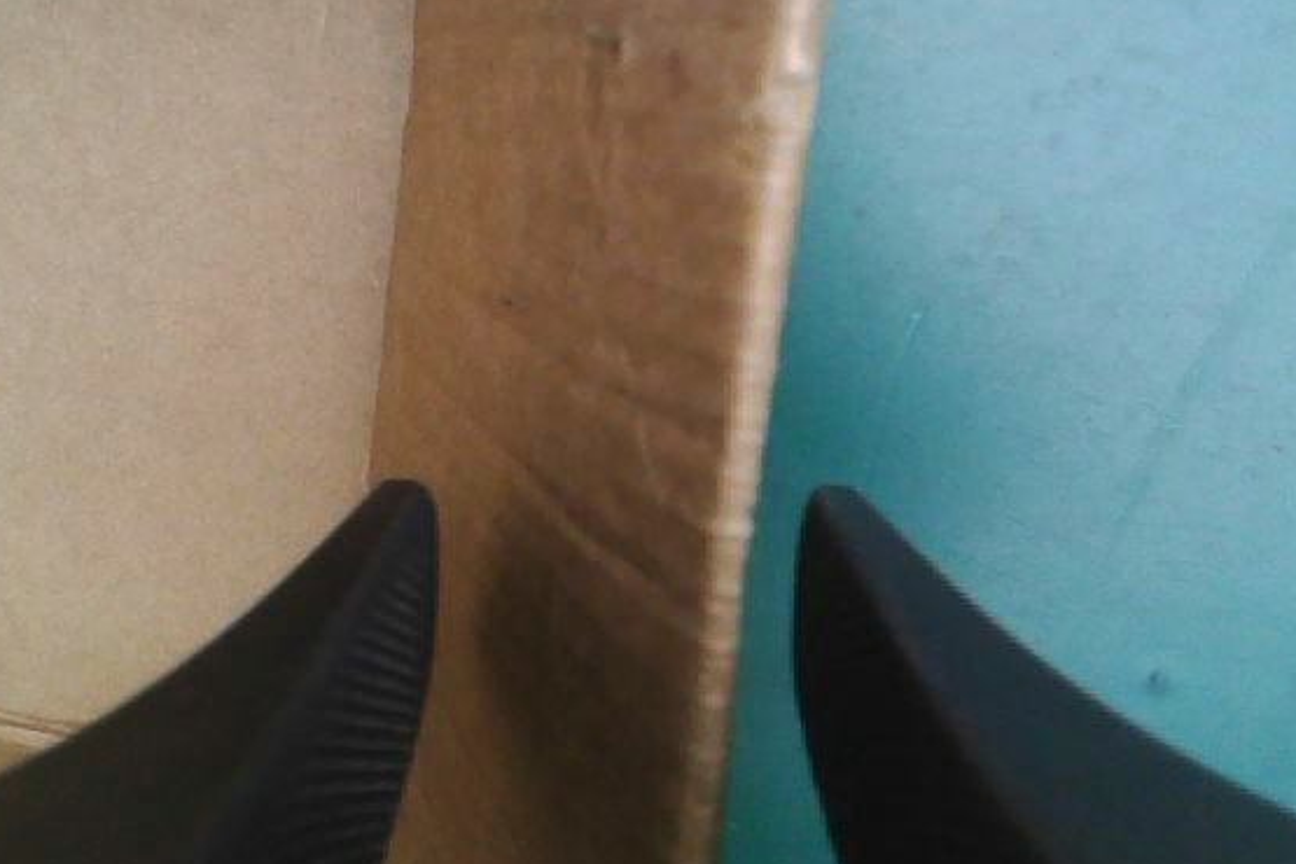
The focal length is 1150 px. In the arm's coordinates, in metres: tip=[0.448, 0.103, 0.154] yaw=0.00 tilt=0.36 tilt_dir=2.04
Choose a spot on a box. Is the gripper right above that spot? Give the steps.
Box: pixel (201, 276)
Spot straight below the gripper: (678, 440)
Error right in the image ≈ -0.080 m
Error up in the image ≈ 0.025 m
Image right, in the arm's axes = (cos(yaw), sin(yaw)) = (cos(0.00), sin(0.00)) = (1.000, 0.000)
Image up, in the arm's axes = (-sin(yaw), cos(yaw)) = (0.000, 1.000)
Move = error right × image right + error up × image up = -0.080 × (1.000, 0.000) + 0.025 × (0.000, 1.000) = (-0.080, 0.025) m
New position = tip + move = (0.448, 0.103) + (-0.080, 0.025) = (0.368, 0.128) m
Distance to move = √((-0.080)² + 0.025²) = 0.084 m
Lined up (within 0.02 m)? 0.084 ≥ 0.02, so no
